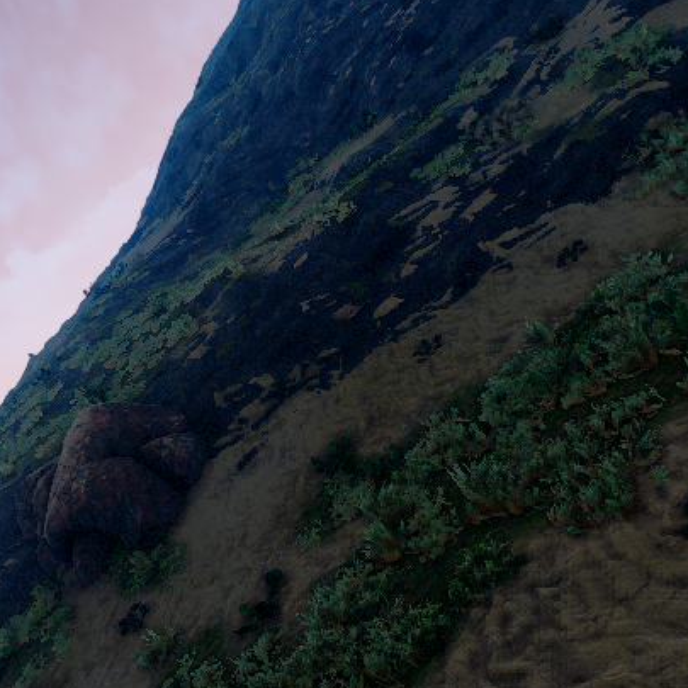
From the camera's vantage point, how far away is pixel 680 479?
152 inches

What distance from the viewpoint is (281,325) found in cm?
1322

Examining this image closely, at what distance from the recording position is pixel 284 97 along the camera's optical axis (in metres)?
28.0

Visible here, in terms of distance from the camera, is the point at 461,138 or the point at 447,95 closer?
the point at 461,138

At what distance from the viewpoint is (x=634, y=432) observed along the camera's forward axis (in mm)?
4540

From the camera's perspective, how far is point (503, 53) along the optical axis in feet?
55.2

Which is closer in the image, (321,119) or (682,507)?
(682,507)

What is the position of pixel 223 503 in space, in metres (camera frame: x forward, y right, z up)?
(9.74, -2.27, -3.00)

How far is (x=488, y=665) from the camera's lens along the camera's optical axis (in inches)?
126

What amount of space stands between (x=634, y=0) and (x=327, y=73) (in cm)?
1454

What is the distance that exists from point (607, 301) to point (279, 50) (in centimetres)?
2934

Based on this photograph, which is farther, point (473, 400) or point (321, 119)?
point (321, 119)

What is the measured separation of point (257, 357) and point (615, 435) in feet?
29.9

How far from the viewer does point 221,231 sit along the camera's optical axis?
24.9 meters

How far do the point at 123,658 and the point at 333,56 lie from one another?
2586 cm

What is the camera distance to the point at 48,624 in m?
10.0

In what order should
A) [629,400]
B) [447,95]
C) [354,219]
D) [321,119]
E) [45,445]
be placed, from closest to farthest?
[629,400], [354,219], [45,445], [447,95], [321,119]

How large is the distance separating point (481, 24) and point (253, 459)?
52.5ft

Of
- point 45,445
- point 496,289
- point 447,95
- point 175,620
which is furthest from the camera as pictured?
point 447,95

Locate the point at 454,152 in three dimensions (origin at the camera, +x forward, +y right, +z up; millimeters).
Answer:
(14488, 2679, 4720)

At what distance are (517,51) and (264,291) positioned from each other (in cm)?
992

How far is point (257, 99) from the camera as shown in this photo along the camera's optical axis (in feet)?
100

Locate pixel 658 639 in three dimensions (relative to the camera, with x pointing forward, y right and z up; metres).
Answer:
(2.67, 1.53, -1.45)
